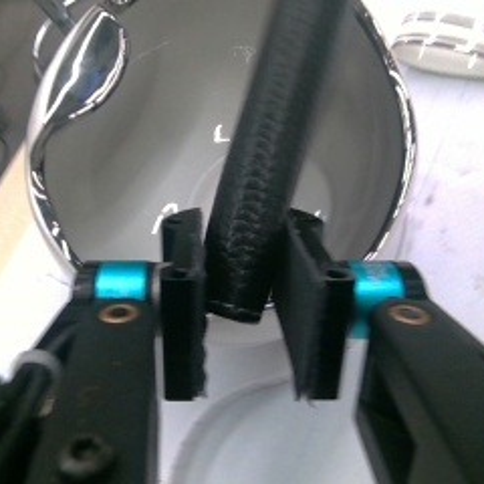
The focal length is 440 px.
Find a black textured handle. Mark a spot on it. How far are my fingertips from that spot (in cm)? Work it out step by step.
Where the fingertips would meet: at (237, 270), depth ≈ 11.4 cm
Black textured handle: at (271, 152), depth ≈ 10.6 cm
Ahead = object depth - fingertip depth = 10.6 - 11.4 = -0.8 cm
Right of the fingertips ≈ 0.8 cm
Down from the fingertips ≈ -2.9 cm
Total distance = √(ahead² + right² + down²) = √((-0.8)² + 0.8² + (-2.9)²) = 3.1 cm
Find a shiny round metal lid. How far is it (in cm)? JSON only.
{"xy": [146, 130], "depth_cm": 19.2}
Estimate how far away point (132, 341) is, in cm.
6.7
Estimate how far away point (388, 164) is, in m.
0.143
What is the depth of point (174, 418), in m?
0.196
